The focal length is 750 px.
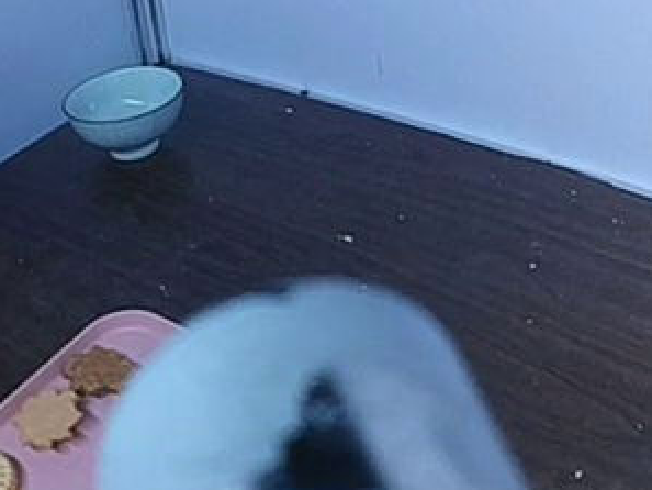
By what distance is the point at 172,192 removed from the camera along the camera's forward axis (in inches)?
24.46

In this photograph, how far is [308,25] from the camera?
0.730 m

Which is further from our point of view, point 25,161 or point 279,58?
point 279,58

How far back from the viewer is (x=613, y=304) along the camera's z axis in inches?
19.16

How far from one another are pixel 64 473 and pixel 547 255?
362 mm

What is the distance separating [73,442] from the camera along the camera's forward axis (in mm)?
413

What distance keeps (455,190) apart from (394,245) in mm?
88

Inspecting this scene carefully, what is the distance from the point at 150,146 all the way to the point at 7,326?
23.0 cm

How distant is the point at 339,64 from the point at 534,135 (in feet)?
0.692

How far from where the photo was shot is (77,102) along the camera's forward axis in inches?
25.79

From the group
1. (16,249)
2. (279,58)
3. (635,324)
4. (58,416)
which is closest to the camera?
(58,416)

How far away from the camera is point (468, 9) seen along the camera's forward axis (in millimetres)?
620

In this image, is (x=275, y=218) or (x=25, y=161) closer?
(x=275, y=218)

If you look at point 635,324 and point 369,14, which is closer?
point 635,324

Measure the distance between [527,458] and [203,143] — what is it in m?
0.426

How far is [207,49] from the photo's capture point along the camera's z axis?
833mm

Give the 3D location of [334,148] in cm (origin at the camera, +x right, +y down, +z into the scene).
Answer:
(0.8, -8.6, 66.4)

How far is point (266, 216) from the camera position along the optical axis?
1.933ft

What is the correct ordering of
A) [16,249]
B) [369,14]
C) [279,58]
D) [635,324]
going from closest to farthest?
[635,324]
[16,249]
[369,14]
[279,58]

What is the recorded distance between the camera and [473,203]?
58.8 cm

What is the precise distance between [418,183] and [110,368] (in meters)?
0.296

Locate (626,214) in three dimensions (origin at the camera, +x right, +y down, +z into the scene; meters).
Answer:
(0.242, -0.025, 0.566)

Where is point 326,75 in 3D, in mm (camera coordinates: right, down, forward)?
(0, -173, 752)
